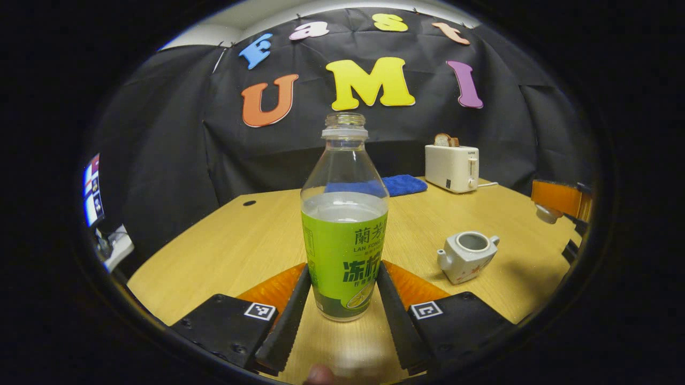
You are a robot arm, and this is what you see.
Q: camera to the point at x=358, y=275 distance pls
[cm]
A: 10.7
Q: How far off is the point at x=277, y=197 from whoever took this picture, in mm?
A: 571
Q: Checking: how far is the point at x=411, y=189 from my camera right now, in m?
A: 0.484
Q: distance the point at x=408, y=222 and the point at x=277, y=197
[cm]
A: 44.1
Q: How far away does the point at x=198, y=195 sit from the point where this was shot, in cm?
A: 60.5
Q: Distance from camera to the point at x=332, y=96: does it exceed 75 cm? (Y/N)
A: N
